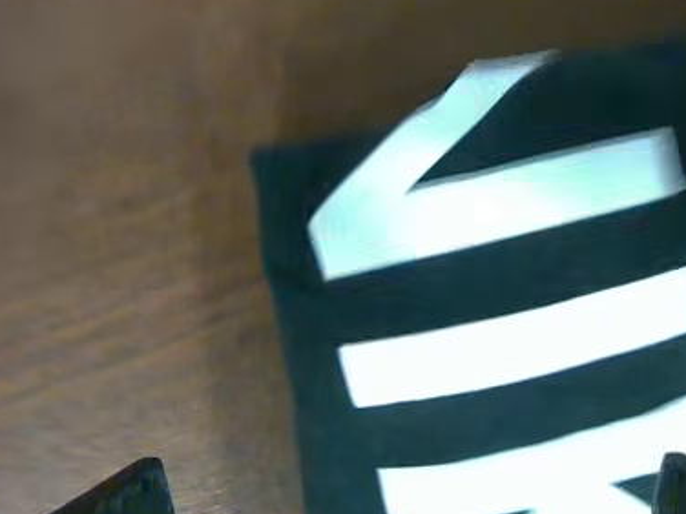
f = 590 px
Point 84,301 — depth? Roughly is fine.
Somewhere near 173 mm.
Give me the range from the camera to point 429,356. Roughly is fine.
Around 168 mm.
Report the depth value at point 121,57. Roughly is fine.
170 mm from the camera.
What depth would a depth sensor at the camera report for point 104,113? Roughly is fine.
Roughly 170 mm from the viewpoint.
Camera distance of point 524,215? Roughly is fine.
Roughly 167 mm.
